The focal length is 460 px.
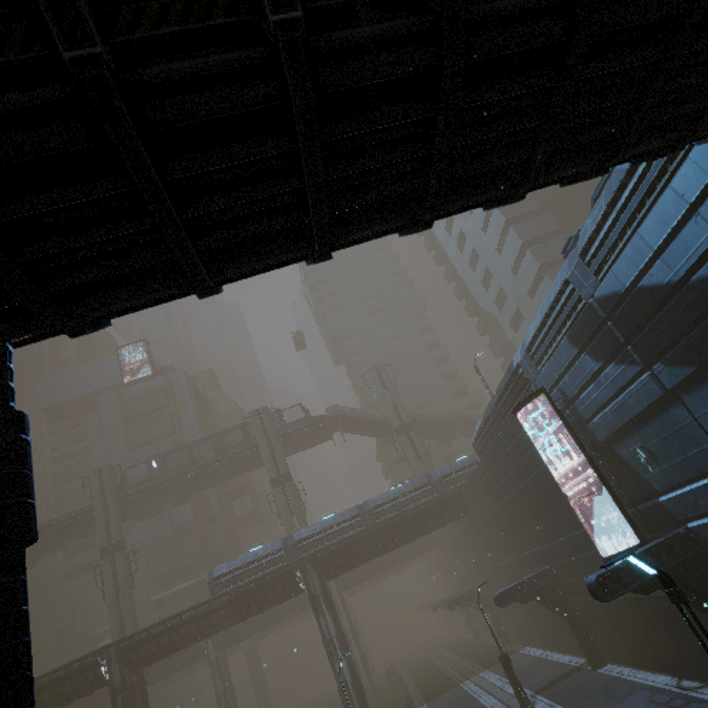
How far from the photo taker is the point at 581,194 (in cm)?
4408

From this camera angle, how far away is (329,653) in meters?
30.8

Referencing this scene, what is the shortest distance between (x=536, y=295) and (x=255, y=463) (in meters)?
35.5

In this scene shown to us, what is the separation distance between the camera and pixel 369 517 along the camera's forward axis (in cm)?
3410

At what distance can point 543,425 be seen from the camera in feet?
63.2

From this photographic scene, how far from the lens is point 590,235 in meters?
13.4

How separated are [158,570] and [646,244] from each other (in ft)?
203

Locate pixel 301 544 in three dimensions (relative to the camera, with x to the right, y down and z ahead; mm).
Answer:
(-3724, 13994, 33441)

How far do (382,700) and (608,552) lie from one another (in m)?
35.2

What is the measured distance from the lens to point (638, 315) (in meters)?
12.1

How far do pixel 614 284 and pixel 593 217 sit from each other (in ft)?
7.82

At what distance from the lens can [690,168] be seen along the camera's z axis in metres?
9.42

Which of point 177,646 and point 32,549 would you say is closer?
point 177,646

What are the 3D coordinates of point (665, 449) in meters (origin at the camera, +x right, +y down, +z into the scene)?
(9.50, 2.90, 12.99)

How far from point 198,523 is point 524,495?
1836 inches

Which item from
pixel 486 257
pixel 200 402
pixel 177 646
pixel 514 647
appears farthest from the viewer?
pixel 200 402

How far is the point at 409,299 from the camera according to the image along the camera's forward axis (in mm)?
76035

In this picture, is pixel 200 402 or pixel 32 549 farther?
pixel 200 402

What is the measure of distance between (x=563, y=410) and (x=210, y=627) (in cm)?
2872

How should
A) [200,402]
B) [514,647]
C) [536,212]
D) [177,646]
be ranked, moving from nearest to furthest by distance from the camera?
[177,646] < [514,647] < [536,212] < [200,402]

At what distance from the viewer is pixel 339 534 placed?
33.8 metres

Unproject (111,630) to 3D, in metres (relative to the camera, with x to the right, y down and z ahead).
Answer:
(-20.94, 24.19, 41.21)

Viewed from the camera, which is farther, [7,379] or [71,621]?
[71,621]
